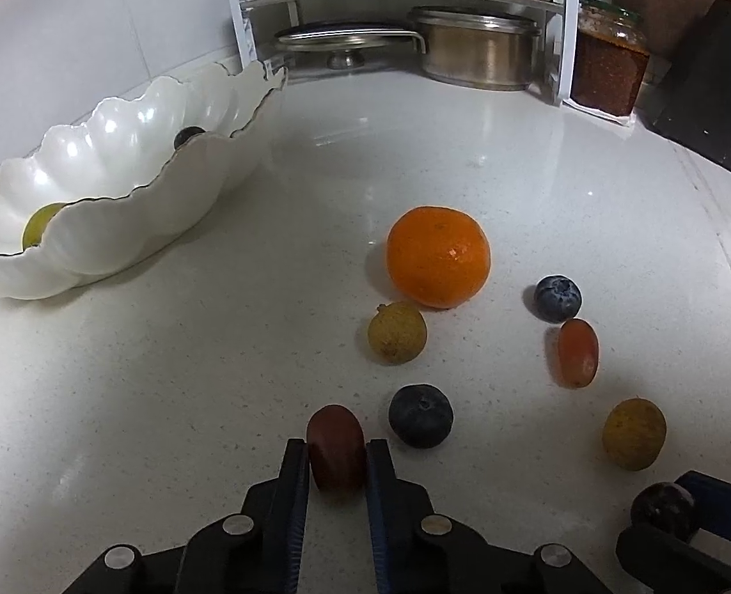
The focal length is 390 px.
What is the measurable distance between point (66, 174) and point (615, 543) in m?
0.457

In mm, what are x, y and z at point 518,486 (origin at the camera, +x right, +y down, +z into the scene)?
(53, 62, 115)

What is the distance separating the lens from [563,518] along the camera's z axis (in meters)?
0.105

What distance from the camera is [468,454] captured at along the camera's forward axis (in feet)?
0.408

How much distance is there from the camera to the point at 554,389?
0.140 m

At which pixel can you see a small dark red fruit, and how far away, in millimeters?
[336,428], 118 millimeters

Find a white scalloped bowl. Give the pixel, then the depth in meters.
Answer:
(135, 216), 0.158 meters

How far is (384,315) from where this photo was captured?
0.145 meters

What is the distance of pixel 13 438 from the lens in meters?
0.128

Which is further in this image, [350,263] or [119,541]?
[350,263]

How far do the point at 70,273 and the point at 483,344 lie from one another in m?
0.203

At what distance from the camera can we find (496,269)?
0.616 ft

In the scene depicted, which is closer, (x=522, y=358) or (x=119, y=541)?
(x=119, y=541)

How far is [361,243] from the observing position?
0.676 feet

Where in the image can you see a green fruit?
[42, 223]

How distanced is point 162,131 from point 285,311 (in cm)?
26.6

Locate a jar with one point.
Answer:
[612,64]

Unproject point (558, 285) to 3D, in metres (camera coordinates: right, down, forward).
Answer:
(0.085, -0.007, 0.160)

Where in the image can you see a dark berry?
(187,135)

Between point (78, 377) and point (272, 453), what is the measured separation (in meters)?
0.113

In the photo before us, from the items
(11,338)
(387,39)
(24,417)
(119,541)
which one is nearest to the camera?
(119,541)

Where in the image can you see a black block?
(717, 88)

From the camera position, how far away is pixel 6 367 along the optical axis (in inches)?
6.33
